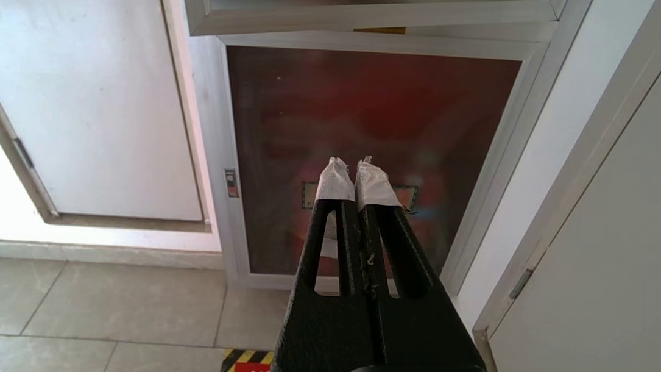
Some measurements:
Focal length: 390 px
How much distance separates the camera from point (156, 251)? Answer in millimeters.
1357 millimeters.
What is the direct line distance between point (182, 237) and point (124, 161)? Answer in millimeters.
314 millimeters.
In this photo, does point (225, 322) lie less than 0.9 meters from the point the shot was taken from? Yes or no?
No.
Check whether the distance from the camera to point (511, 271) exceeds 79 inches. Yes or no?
No.
